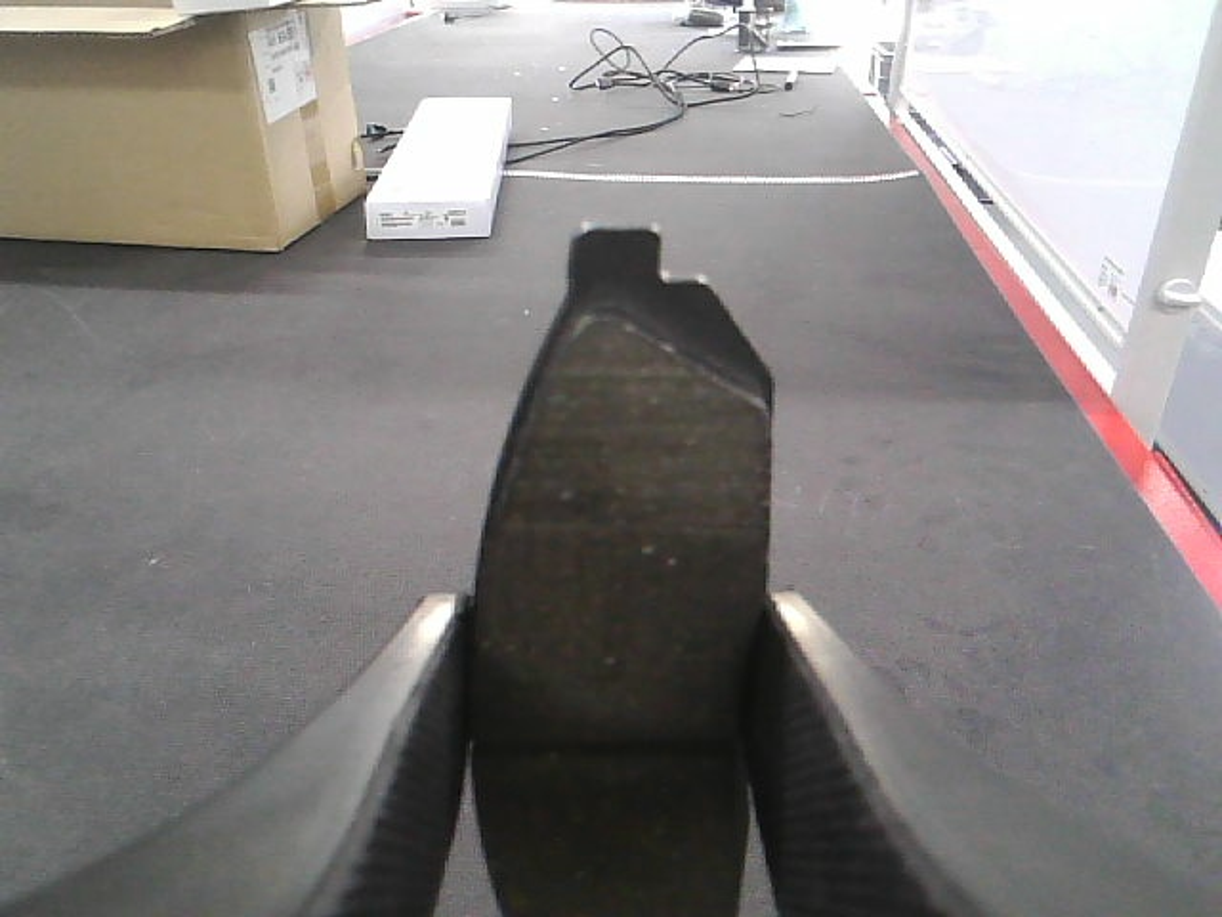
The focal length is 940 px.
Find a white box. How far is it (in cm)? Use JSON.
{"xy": [440, 182], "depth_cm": 110.7}
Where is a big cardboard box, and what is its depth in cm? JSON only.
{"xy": [159, 125], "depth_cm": 97.4}
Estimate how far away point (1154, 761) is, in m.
0.427
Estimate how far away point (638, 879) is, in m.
0.134
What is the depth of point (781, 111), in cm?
164.8
